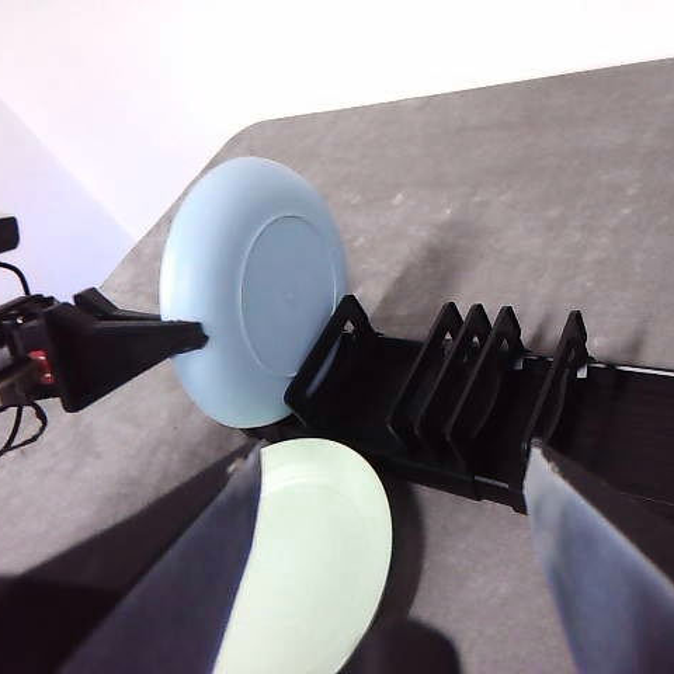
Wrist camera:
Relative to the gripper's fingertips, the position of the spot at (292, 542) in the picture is lower.
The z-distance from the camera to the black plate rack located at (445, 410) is 407 millimetres.
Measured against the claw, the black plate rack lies right.
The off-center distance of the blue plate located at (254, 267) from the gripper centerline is 92 millimetres left.
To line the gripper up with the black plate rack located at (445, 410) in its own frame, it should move 33 millimetres right and 120 millimetres down.
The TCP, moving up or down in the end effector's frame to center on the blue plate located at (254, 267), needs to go 37 millimetres down.
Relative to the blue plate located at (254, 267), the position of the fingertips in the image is lower.
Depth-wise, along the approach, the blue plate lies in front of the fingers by 290 millimetres.
